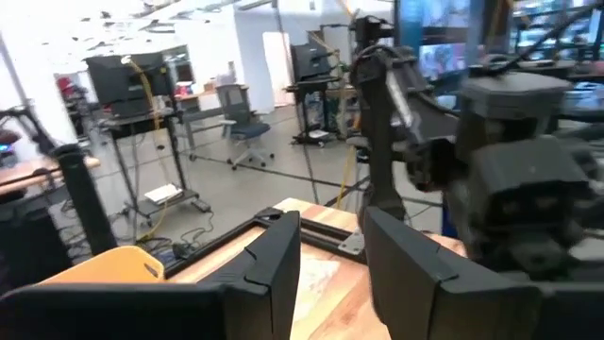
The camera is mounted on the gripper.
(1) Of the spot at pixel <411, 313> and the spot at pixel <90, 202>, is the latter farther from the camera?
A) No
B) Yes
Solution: B)
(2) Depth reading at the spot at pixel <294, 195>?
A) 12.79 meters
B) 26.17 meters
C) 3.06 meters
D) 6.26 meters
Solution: C)
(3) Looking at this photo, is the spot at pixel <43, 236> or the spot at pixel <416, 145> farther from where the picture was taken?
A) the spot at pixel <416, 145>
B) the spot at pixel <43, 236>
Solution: B)
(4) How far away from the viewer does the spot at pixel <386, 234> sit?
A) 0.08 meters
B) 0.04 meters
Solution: A)
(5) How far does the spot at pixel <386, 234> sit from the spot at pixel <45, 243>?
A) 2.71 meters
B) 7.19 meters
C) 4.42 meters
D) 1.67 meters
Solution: A)
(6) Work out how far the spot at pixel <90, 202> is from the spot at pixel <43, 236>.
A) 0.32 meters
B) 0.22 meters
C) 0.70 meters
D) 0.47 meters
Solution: C)
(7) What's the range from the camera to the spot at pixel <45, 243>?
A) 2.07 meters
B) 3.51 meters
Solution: A)
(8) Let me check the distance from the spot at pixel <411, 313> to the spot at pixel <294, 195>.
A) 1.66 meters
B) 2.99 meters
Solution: B)
